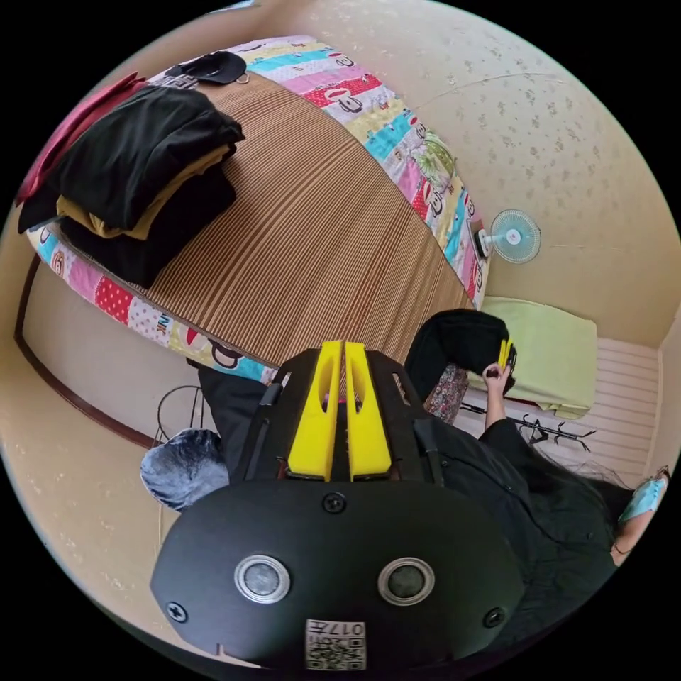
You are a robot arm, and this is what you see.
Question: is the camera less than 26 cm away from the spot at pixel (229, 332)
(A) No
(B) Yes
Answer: A

